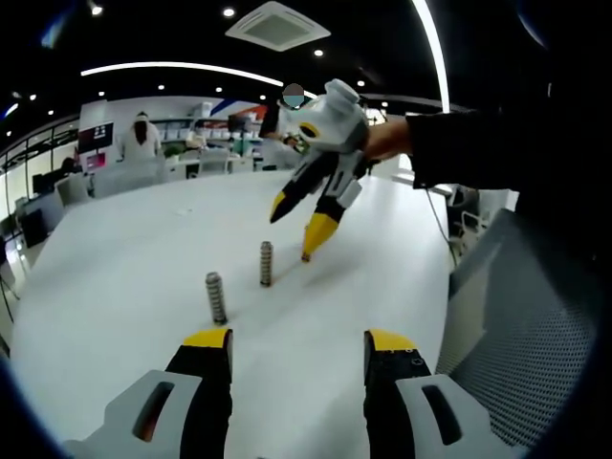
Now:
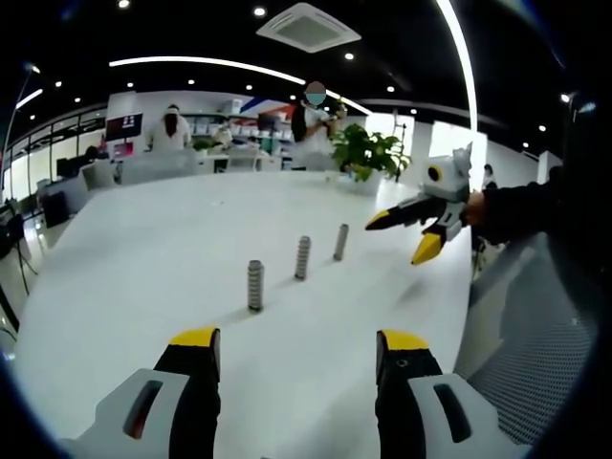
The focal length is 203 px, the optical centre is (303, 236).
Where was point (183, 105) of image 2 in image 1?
[153, 112]
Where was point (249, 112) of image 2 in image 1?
[219, 114]
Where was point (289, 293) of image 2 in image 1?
[256, 300]
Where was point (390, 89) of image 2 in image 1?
[360, 83]
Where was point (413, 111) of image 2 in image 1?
[384, 104]
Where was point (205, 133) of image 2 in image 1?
[176, 138]
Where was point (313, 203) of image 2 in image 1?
hidden
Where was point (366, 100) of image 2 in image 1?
hidden
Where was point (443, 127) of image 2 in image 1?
hidden
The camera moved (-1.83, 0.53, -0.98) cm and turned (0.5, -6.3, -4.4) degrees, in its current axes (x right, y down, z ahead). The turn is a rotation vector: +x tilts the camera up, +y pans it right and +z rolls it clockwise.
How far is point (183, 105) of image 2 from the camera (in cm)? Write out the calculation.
Same point in image 1: (153, 112)
Lens distortion: too large to triangulate
Depth: about 305.1 cm
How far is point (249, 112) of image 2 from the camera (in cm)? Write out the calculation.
Same point in image 1: (219, 114)
Lens distortion: too large to triangulate
Depth: about 408.1 cm
